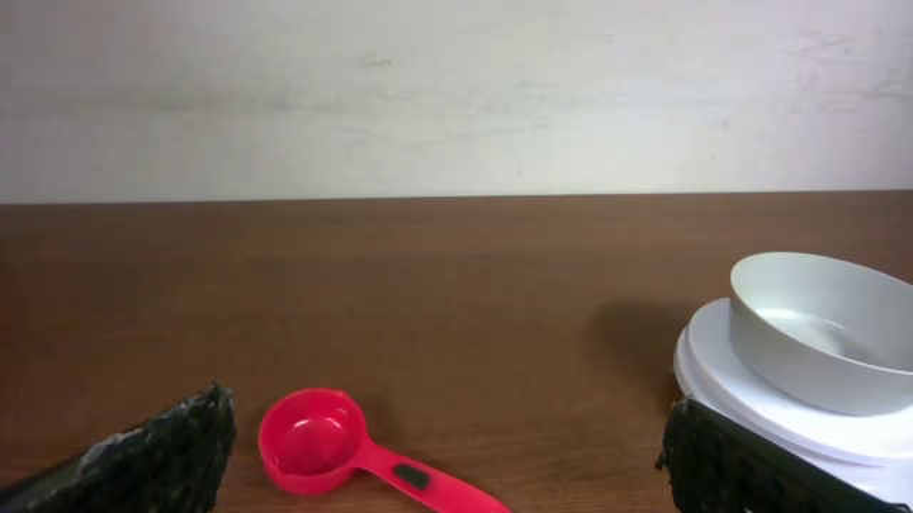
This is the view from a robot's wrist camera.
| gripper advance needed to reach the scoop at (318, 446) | 13 centimetres |
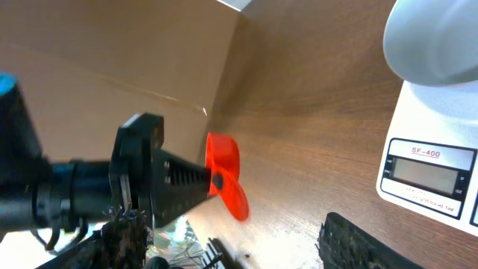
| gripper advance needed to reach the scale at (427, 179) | 10 centimetres |
